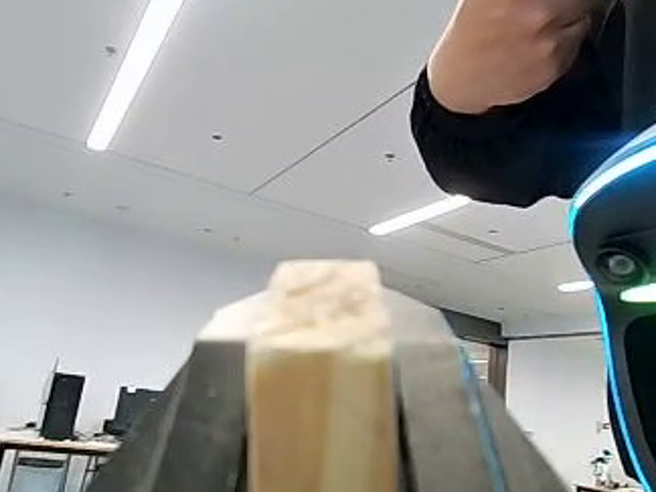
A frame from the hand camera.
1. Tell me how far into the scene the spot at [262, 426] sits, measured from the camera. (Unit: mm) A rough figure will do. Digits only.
63
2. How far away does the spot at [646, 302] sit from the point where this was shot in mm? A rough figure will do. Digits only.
195
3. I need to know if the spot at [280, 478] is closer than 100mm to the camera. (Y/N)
Y
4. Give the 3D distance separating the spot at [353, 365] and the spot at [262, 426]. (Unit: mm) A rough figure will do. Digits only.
11
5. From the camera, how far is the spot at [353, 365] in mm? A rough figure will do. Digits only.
63
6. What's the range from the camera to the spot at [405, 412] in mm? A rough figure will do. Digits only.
67
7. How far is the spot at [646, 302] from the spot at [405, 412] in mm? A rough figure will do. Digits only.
157
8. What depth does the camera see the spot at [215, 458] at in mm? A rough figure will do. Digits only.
63
